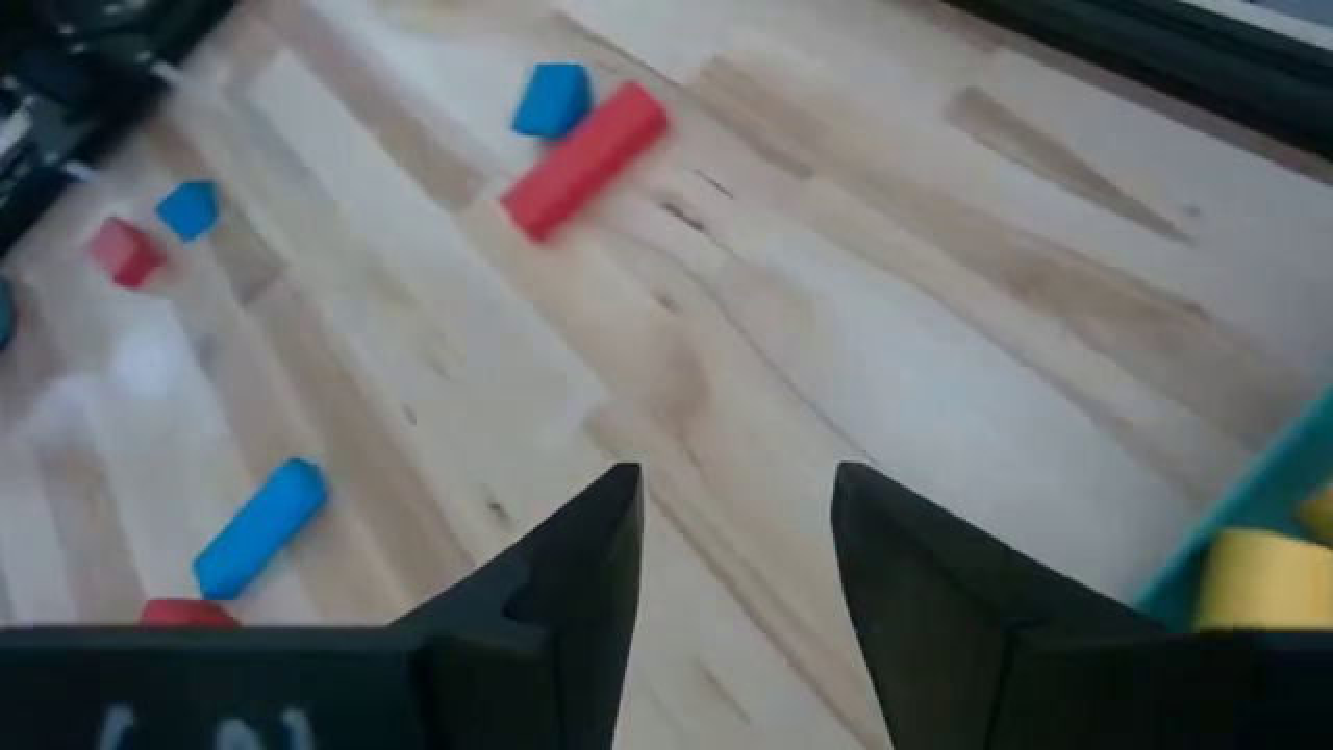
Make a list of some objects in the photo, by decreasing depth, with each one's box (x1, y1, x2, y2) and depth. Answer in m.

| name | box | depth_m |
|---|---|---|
| red block | [90, 217, 167, 290] | 0.462 |
| blue block | [156, 181, 219, 242] | 0.452 |
| blue block | [512, 63, 592, 140] | 0.342 |
| blue block | [194, 458, 327, 600] | 0.329 |
| red block | [502, 81, 669, 242] | 0.327 |
| teal tray | [1137, 388, 1333, 631] | 0.180 |
| yellow cylinder | [1196, 529, 1333, 629] | 0.170 |

